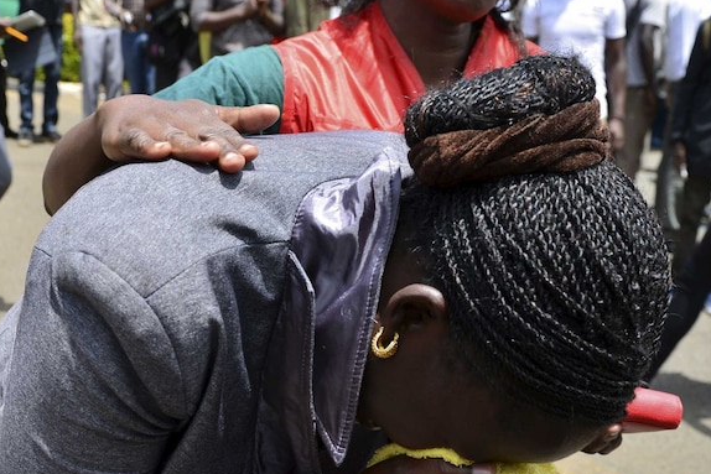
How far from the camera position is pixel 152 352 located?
104 cm

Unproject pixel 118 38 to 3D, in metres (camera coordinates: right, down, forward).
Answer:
(-2.13, -1.78, 8.59)

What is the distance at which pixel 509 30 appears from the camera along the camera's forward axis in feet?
7.00

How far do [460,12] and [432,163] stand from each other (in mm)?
895

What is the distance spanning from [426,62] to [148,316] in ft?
3.67

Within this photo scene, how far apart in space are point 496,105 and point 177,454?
22.7 inches

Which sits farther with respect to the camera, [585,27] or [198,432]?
[585,27]

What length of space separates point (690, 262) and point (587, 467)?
1.07m

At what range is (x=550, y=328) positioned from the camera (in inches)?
42.4

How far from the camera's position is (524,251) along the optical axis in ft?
3.53

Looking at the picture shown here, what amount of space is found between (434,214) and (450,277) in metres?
0.09

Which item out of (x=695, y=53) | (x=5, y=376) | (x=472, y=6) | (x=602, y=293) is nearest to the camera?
(x=602, y=293)

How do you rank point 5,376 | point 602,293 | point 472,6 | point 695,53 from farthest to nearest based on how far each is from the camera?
point 695,53 > point 472,6 > point 5,376 > point 602,293

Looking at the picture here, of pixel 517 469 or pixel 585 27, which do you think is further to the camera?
pixel 585 27

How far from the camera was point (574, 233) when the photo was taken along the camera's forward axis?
1.07m

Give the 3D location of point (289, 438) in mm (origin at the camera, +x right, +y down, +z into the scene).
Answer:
(-88, 269, 1263)

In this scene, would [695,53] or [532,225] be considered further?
[695,53]

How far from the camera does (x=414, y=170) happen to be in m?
1.20

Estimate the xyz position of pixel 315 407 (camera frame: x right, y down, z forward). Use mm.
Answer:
(-51, 219, 1214)

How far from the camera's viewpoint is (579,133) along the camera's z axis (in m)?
1.14

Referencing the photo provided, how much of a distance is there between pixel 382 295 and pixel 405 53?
34.0 inches

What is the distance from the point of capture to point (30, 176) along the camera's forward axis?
7.91 metres

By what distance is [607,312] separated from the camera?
3.56 feet
